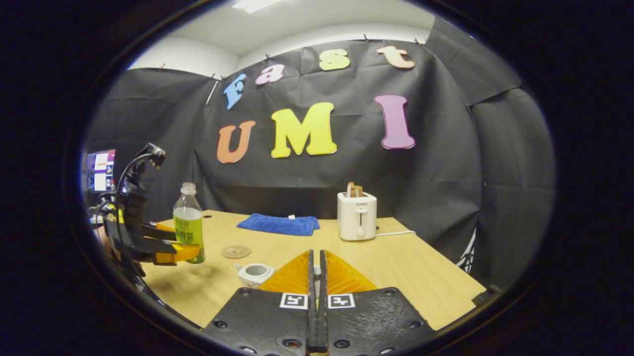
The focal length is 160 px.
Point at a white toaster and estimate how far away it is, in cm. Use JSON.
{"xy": [355, 208], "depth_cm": 47.7}
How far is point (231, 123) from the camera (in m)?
0.923
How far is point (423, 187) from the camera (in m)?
0.596
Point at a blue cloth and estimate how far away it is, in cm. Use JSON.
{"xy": [300, 226], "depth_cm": 63.1}
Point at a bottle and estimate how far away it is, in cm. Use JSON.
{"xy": [188, 211], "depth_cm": 21.1}
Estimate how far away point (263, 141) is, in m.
0.836
